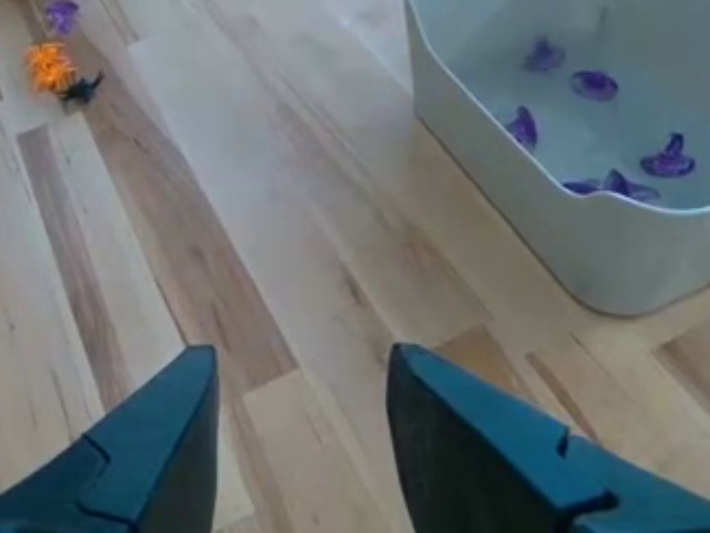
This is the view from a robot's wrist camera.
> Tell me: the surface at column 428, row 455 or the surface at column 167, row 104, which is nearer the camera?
The surface at column 428, row 455.
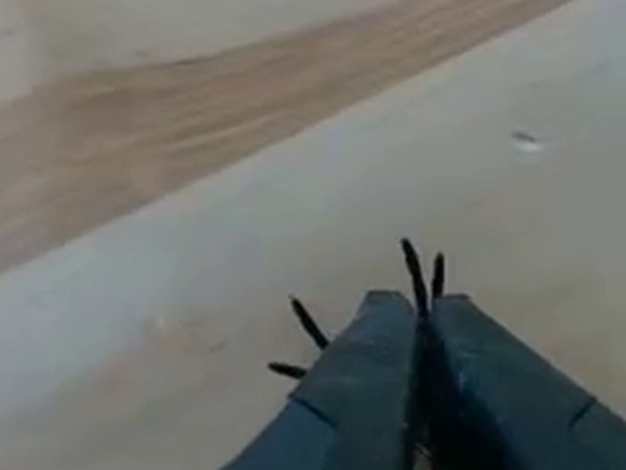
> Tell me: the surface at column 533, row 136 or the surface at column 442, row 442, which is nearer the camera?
The surface at column 442, row 442.
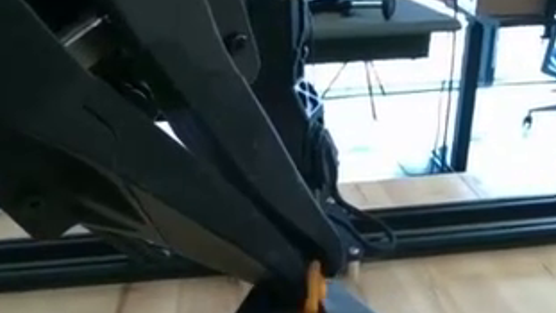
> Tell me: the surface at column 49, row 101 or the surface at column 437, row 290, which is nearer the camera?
The surface at column 49, row 101.
